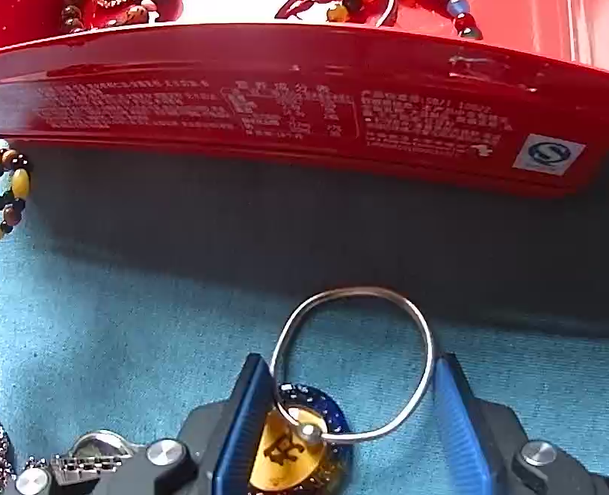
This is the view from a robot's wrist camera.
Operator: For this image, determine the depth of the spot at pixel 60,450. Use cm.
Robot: 14.0 cm.
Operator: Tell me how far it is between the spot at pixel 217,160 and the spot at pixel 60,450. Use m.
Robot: 0.120 m.
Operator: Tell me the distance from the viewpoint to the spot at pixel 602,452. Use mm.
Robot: 105 mm.
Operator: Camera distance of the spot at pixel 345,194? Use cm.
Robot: 14.1 cm.
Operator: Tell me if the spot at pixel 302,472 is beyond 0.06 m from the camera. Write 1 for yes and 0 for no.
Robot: 1
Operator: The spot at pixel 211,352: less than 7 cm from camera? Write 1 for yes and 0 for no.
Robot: 0
